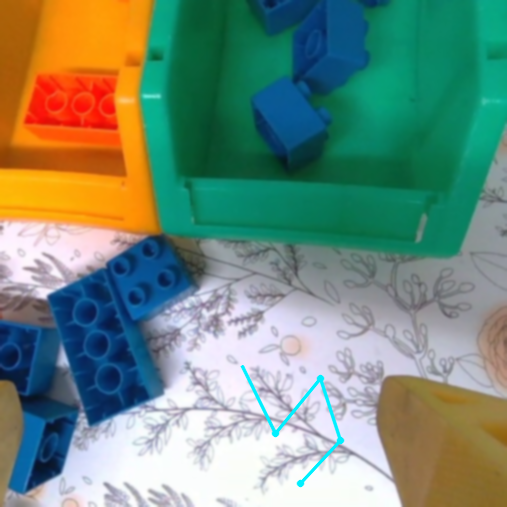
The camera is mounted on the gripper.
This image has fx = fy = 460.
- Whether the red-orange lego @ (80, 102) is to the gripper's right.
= Nope
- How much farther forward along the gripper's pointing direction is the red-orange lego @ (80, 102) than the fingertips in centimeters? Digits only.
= 17.7
